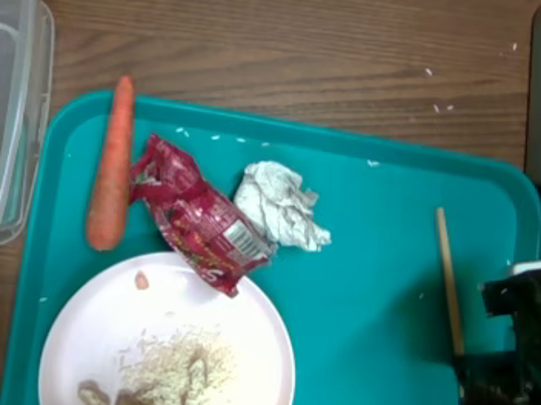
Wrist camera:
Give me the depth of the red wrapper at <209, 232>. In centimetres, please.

37.3 cm

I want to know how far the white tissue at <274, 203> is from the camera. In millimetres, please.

364 mm

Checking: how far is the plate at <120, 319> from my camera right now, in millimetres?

376 mm

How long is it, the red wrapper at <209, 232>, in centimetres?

11.5 cm

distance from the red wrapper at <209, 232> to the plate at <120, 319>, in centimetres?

9.4 cm

